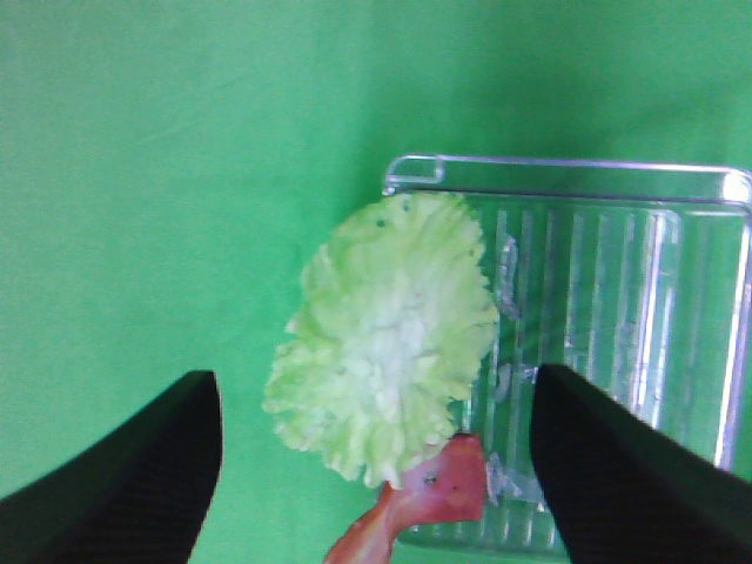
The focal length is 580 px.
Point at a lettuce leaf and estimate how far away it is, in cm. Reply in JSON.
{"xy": [393, 328], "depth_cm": 21.9}
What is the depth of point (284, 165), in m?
0.266
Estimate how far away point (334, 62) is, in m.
0.257
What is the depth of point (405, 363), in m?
0.229
